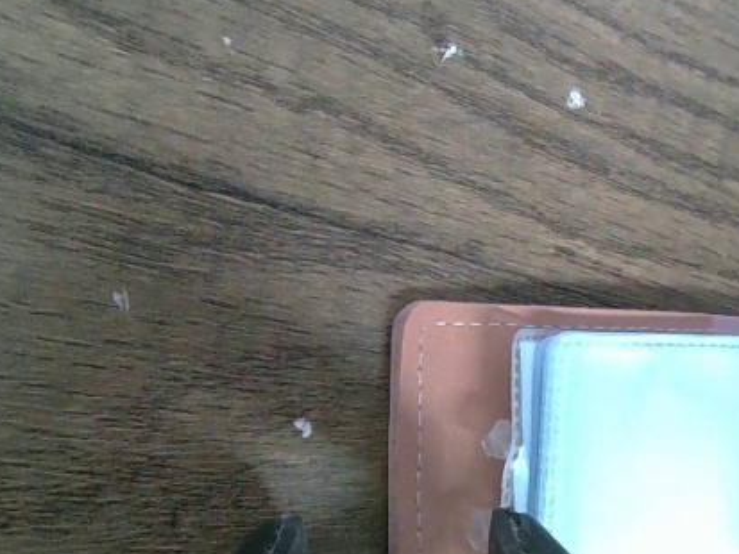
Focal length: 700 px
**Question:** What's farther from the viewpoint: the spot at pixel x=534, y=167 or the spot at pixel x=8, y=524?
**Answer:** the spot at pixel x=534, y=167

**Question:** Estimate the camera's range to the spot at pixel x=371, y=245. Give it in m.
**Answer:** 0.106 m

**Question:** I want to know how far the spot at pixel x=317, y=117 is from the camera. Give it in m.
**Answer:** 0.104 m

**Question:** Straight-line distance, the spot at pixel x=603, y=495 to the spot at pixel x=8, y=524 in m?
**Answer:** 0.082 m

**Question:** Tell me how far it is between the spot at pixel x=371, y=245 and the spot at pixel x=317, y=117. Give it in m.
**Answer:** 0.020 m

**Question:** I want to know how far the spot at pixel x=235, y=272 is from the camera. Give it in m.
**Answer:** 0.098 m

